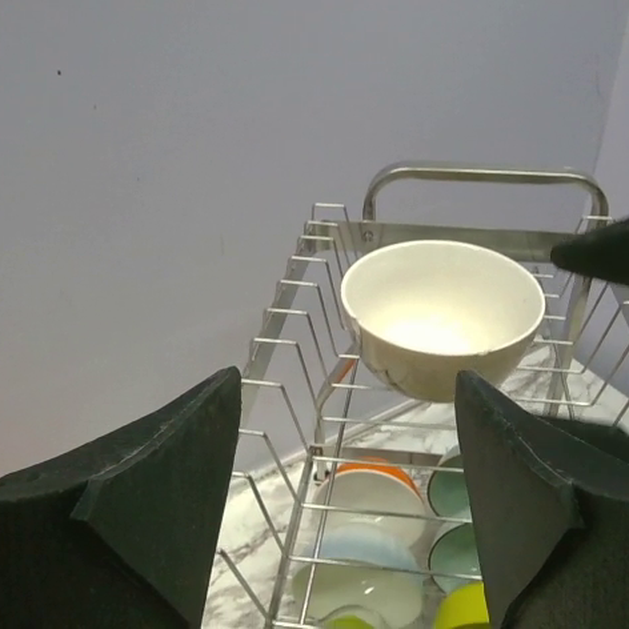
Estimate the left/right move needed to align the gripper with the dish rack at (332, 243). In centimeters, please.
left 2.7

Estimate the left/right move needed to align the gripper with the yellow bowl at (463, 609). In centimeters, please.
right 8.3

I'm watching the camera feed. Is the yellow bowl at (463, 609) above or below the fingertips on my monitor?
below

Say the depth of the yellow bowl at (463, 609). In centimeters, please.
43.0

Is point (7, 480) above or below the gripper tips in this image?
below

